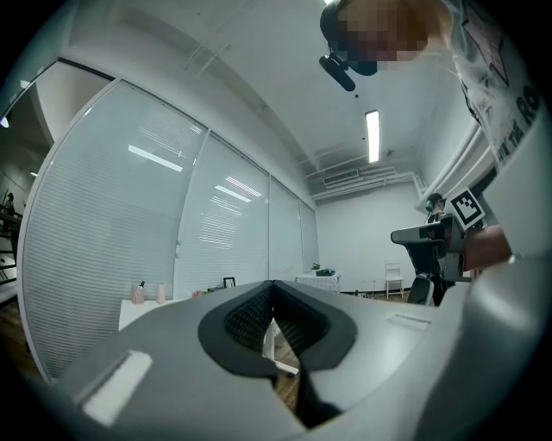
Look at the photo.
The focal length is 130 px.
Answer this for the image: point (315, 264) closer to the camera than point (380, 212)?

Yes

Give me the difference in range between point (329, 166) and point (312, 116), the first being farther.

133 cm

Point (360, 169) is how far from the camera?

300 cm

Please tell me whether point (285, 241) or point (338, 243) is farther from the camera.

Point (338, 243)

